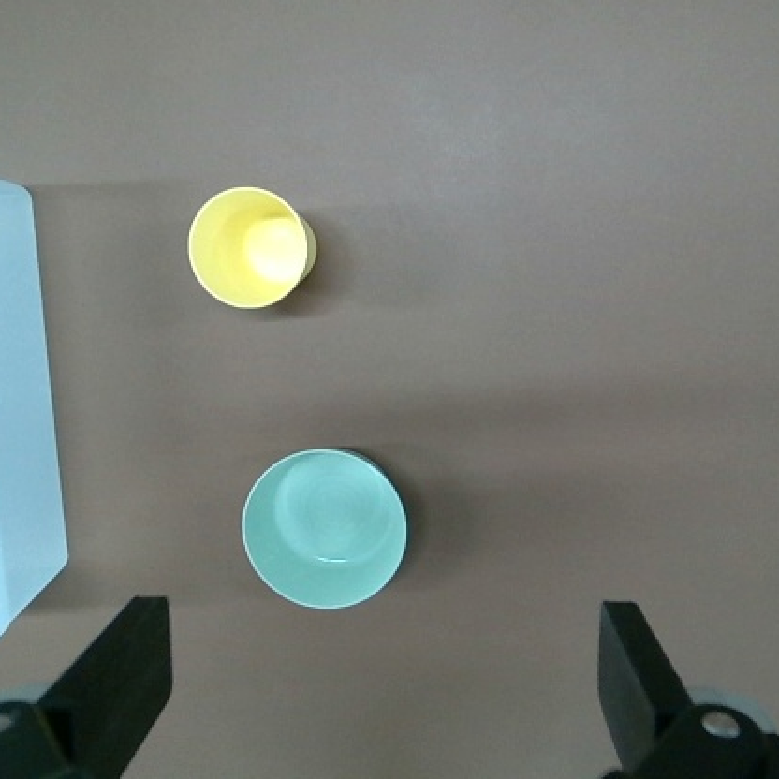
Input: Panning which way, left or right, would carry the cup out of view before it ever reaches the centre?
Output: right
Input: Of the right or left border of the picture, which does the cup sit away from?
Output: right
